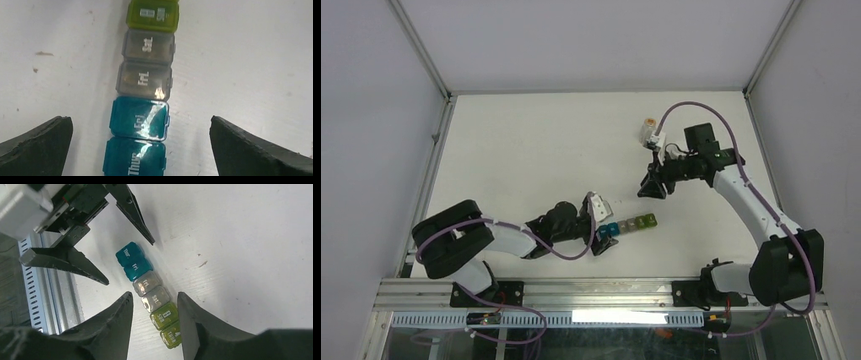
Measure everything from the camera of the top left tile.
To be in line with the pill box at x=144, y=76, the fingertips should slide 0.003 meters right.
The approach-axis offset between the TCP and the pill box at x=144, y=76 is 0.041 meters.
